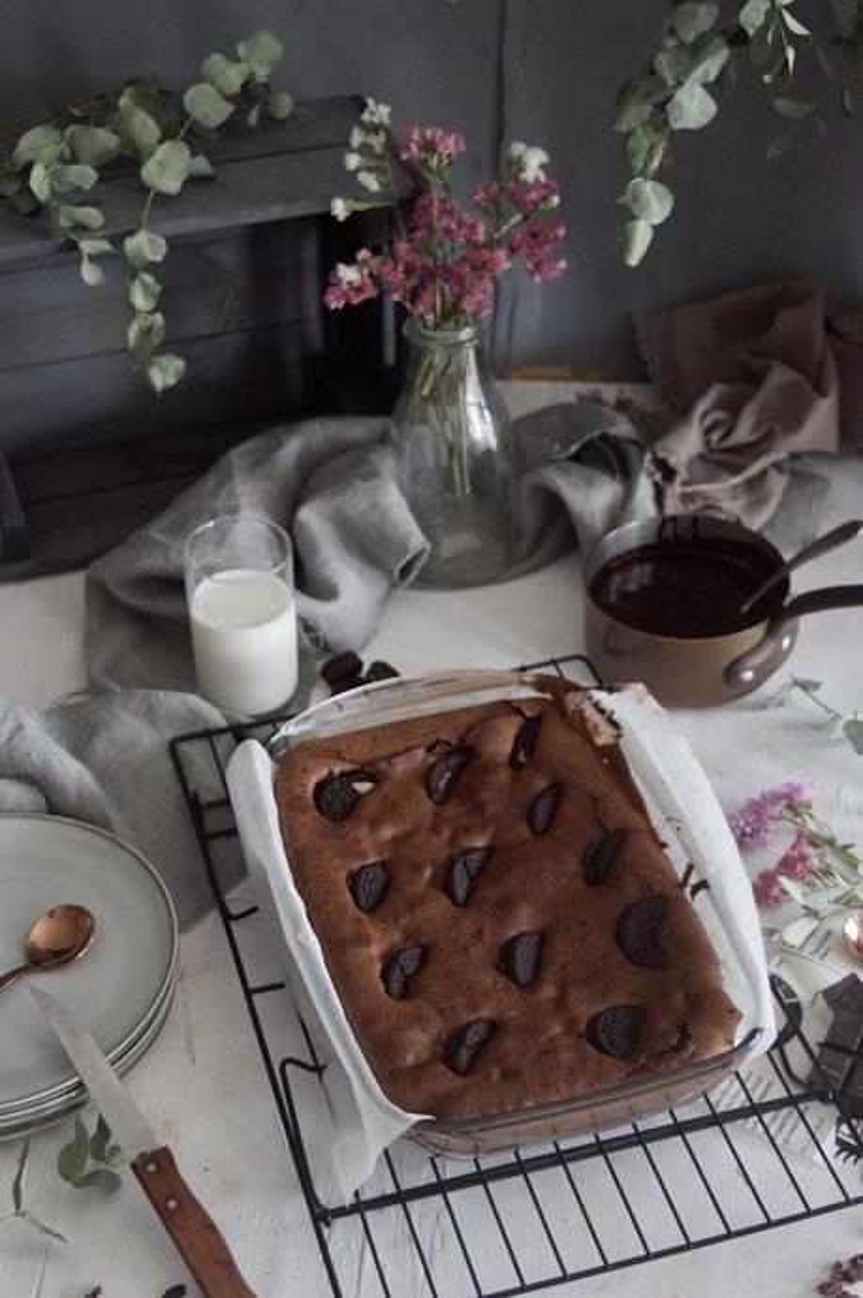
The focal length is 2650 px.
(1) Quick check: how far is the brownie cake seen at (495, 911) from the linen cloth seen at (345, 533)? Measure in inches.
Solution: 14.3 inches.
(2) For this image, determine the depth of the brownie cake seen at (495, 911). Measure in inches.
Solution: 57.8 inches.
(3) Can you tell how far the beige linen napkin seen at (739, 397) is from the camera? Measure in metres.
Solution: 1.852 metres.
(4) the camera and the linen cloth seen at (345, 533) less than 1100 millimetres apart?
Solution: Nope.
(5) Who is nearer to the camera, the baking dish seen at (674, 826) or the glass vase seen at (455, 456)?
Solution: The baking dish.
